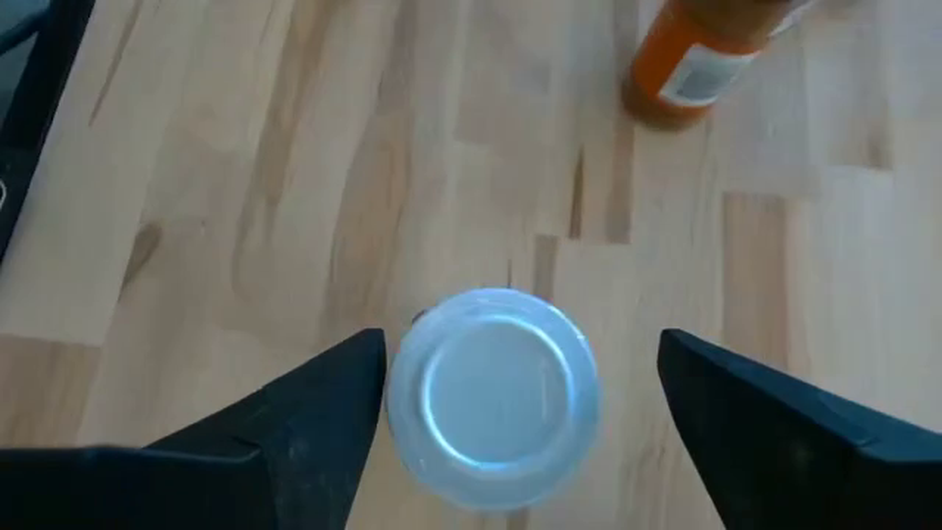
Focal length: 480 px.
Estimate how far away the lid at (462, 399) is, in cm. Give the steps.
Physical size ≈ 4.4 cm
Edges: (387, 399), (598, 399)
Apparent size = 598 - 387 = 211 px
Depth = focal length · physical size / apparent size = 480 · 4.4 / 211 = 10.0 cm
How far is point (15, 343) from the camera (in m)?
0.198
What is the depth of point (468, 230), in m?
0.217
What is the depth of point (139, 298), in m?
0.204
